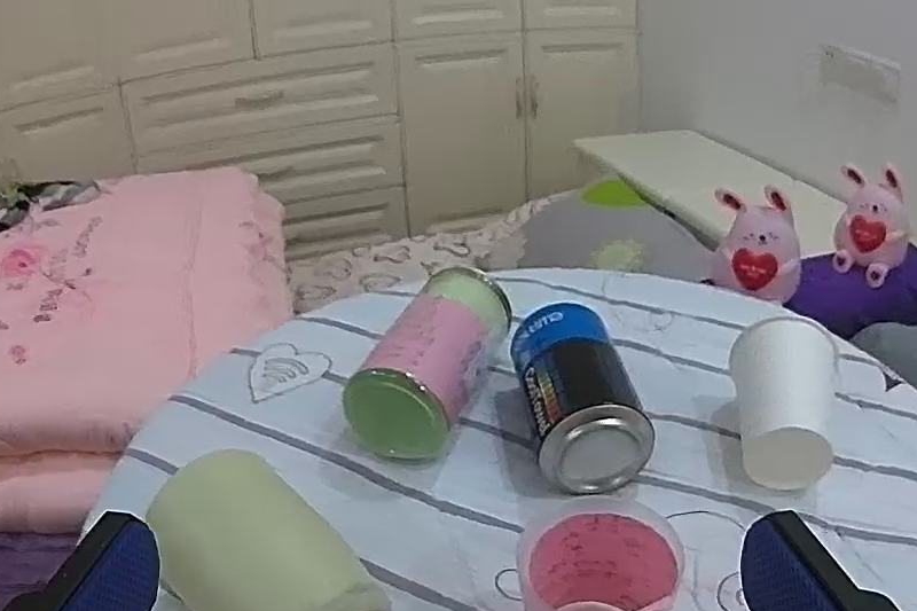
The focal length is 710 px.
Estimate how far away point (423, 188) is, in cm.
215.5
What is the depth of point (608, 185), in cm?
155.5
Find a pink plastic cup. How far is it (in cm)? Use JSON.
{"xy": [604, 565], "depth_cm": 29.5}
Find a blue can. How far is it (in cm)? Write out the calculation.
Location: (590, 427)
Endpoints: (532, 419), (627, 375)
Size in the image = √((627 - 532)² + (419 - 375)²) = 105 px
True size ≈ 5.8 cm
Distance = focal length · true size / size in the image = 710 · 5.8 / 105 = 39.2 cm
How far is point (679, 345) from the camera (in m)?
0.504
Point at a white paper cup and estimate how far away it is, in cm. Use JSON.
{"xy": [782, 363], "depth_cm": 37.5}
